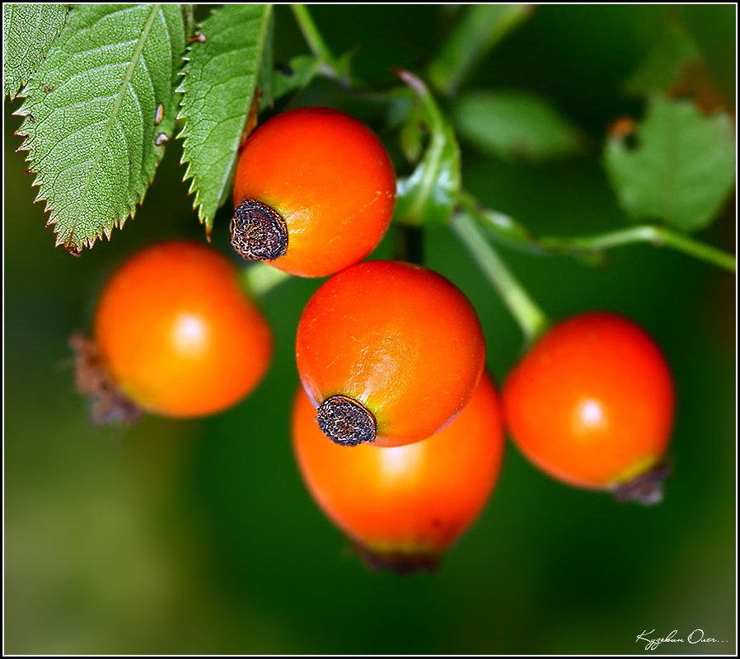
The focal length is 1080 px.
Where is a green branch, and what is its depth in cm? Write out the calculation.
Position in the image: (596, 241)
Edges: (460, 202), (734, 259)
Span in pixels = sqrt((734 - 460)^2 + (259 - 202)^2) = 280 px
True span: about 2.2 cm
Depth = focal length * true span / span in pixels = 1080 * 2.2 / 280 = 8.5 cm
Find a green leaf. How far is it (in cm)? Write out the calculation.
Position in the image: (100, 116)
Edges: (66, 247), (130, 5)
Span in pixels = sqrt((130 - 66)^2 + (247 - 5)^2) = 250 px
True span: about 1.6 cm
Depth = focal length * true span / span in pixels = 1080 * 1.6 / 250 = 6.9 cm
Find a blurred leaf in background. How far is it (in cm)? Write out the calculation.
Position in the image: (675, 165)
Edges: (622, 204), (729, 122)
Span in pixels = sqrt((729 - 622)^2 + (204 - 122)^2) = 135 px
True span: about 1.1 cm
Depth = focal length * true span / span in pixels = 1080 * 1.1 / 135 = 8.8 cm
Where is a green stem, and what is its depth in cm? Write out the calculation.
Position in the image: (643, 236)
Edges: (540, 238), (733, 256)
Span in pixels = sqrt((733 - 540)^2 + (256 - 238)^2) = 194 px
True span: about 1.6 cm
Depth = focal length * true span / span in pixels = 1080 * 1.6 / 194 = 8.9 cm
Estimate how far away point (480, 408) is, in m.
0.083
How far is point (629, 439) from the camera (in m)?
0.085
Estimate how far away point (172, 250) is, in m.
0.090
